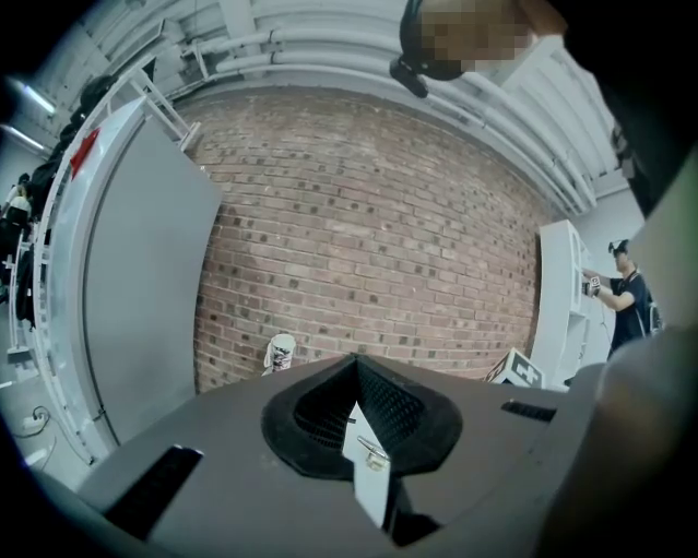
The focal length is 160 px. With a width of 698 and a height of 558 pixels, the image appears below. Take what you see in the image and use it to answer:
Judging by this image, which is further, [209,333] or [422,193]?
[422,193]

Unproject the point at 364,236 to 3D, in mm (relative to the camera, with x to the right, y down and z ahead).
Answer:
(69, -192, 723)

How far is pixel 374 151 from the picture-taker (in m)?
0.751

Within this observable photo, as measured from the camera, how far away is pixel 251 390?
0.206ft

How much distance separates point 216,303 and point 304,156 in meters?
0.831

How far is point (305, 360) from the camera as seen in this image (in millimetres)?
675

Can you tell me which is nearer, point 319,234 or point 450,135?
point 319,234

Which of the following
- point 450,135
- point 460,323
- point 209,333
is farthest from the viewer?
point 450,135

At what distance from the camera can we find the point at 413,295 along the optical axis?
2.413 feet

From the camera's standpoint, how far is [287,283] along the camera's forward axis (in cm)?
68.3

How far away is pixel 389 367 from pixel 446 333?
0.838 m

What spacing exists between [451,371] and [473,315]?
1.099ft

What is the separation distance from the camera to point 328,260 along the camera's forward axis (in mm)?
703

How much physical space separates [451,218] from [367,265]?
548 millimetres

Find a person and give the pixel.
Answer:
[626, 289]

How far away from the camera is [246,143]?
0.682m

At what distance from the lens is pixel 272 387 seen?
0.068m

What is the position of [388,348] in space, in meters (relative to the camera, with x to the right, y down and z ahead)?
(0.180, 0.323, 0.713)
